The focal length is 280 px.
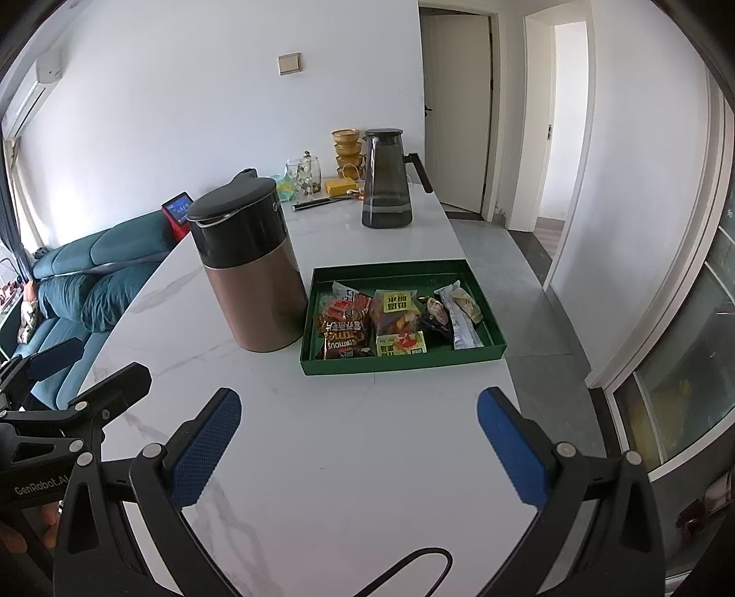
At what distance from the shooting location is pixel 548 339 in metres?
1.304

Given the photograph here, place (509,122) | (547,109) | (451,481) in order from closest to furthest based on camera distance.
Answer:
(451,481) < (547,109) < (509,122)

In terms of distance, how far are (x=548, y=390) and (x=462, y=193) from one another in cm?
192.1

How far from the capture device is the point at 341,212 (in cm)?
77.7

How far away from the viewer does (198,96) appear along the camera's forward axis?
30.43 inches

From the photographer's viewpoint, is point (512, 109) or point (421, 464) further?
point (512, 109)

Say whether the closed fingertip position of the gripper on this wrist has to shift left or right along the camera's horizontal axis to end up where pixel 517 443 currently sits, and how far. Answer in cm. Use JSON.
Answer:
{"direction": "right", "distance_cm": 5.0}

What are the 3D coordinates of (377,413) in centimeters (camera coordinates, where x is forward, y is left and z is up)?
(34.2, -2.3, -13.6)

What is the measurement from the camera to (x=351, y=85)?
0.770 meters

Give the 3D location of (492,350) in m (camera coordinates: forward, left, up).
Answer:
(0.369, -0.190, -0.062)

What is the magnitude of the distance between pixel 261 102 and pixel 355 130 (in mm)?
394

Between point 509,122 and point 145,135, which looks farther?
point 509,122

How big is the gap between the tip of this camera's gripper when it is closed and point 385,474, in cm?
22.1

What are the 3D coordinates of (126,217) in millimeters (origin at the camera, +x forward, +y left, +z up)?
(1166, 1361, 527)

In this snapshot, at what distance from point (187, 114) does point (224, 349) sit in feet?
3.620

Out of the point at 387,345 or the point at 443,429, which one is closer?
the point at 443,429

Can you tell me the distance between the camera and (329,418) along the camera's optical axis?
1.119ft

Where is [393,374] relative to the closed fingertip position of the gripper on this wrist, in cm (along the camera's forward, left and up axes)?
(25.7, -4.7, -5.7)

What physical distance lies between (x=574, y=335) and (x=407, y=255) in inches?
51.25

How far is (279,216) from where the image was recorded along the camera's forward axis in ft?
1.119

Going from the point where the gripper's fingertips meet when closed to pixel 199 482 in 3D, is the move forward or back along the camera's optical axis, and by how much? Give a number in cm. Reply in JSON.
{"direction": "back", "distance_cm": 6.1}

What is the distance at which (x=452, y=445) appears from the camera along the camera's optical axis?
11.85 inches

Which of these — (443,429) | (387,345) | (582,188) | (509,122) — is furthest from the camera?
(509,122)

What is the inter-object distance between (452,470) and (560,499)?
11.00 inches

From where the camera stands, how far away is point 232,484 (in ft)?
0.893

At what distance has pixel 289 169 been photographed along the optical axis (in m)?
0.807

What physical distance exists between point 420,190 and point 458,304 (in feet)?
1.933
